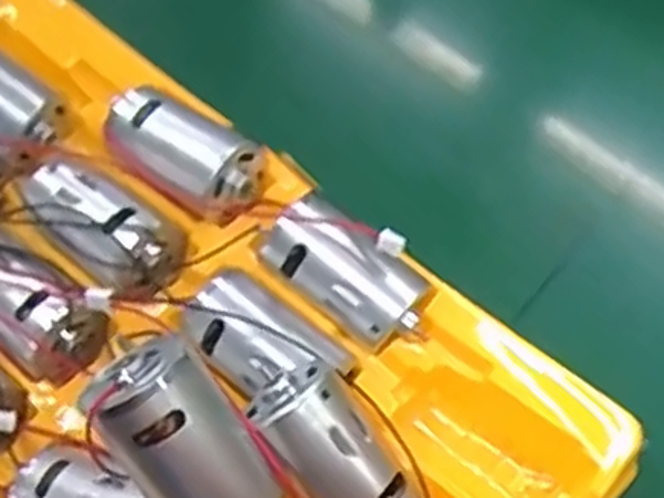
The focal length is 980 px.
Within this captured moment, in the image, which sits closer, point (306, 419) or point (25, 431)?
point (306, 419)

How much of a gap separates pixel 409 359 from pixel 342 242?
0.165 feet

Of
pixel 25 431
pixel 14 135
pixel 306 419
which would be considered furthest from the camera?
pixel 14 135

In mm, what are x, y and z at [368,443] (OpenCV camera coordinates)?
(11, 61, 307)

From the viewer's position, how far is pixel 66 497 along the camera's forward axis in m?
0.313

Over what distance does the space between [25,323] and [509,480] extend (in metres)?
0.180

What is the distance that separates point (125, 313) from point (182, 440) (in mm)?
72

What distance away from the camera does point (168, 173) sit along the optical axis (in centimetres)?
37.3

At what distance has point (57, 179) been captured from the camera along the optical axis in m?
0.378

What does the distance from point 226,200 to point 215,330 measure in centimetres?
5.8

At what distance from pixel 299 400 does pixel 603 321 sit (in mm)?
201

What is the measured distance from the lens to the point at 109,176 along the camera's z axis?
0.386m

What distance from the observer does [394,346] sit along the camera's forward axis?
1.185 feet

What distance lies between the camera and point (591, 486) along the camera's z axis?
330mm

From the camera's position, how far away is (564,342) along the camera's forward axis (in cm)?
44.8

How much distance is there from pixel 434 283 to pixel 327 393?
0.267 ft

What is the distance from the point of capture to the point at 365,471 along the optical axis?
0.993ft

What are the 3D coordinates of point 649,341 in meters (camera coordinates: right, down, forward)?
(0.148, 0.043, 0.453)

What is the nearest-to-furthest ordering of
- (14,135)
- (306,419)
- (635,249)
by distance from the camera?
(306,419) → (14,135) → (635,249)

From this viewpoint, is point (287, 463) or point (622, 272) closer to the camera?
point (287, 463)

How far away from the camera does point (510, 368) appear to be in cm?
34.8

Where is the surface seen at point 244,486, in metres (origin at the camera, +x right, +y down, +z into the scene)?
(-0.025, 0.068, 0.280)

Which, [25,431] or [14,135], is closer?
[25,431]
